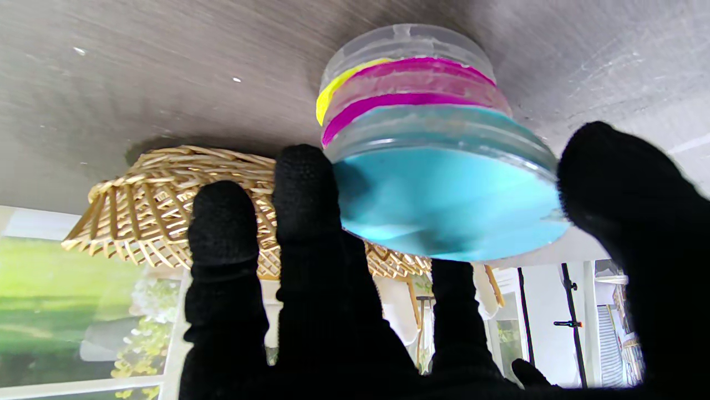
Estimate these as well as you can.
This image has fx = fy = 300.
> distance camera the point at (674,134)
Round it. Write numbers in words.
Twenty centimetres
> Distance of the point at (446,68) from the lens? Round it. Write numbers in words.
Eleven centimetres
> Depth of the point at (142,151) from the viewer? Round it. Write numbers in words.
Twenty-three centimetres
